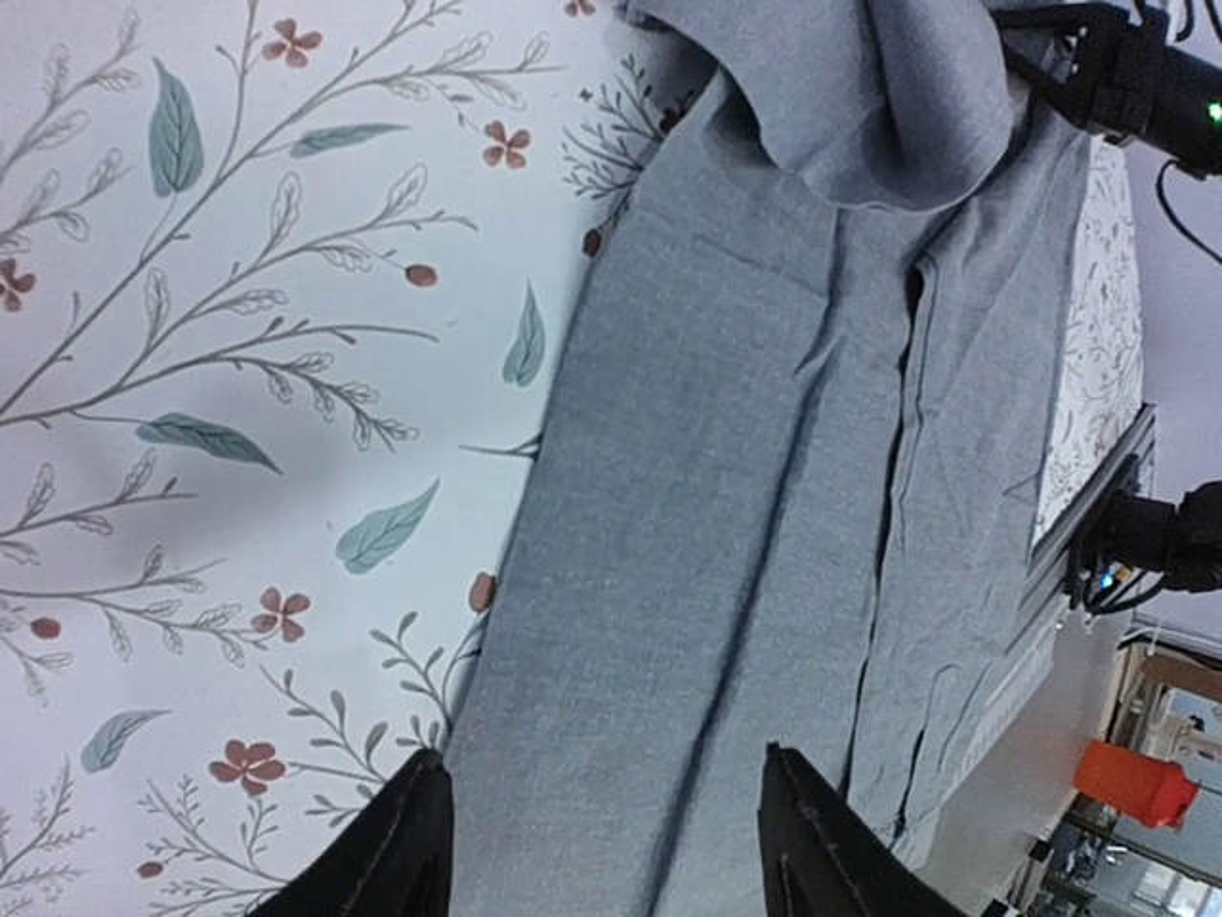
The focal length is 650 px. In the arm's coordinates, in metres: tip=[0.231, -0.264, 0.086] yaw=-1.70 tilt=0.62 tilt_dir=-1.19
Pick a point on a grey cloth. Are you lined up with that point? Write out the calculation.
Grey cloth: pixel (778, 516)
Going straight down, the gripper lands at: (437, 603)
Gap right in the image ≈ 0.122 m
Gap up in the image ≈ 0.008 m
Image right, in the arm's axes = (cos(yaw), sin(yaw)) = (cos(-1.70), sin(-1.70)) = (-0.129, -0.992)
Image up, in the arm's axes = (-sin(yaw), cos(yaw)) = (0.992, -0.129)
Move = gap right × image right + gap up × image up = 0.122 × (-0.129, -0.992) + 0.008 × (0.992, -0.129) = (-0.008, -0.122) m
New position = tip + move = (0.231, -0.264) + (-0.008, -0.122) = (0.223, -0.386) m
Length of the move = √((-0.008)² + (-0.122)²) = 0.122 m
Lined up (within 0.02 m)? 0.122 ≥ 0.02, so no
